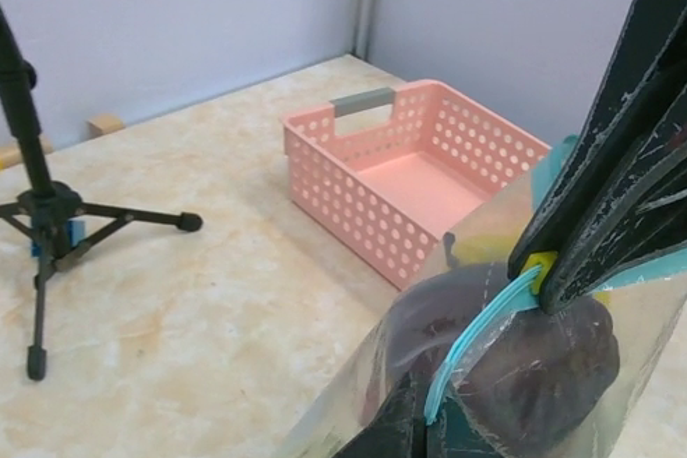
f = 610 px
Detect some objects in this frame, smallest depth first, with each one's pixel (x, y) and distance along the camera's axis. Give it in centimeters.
- brown wooden block: [101, 124], 62.2 cm
- pink plastic basket: [390, 193], 63.2 cm

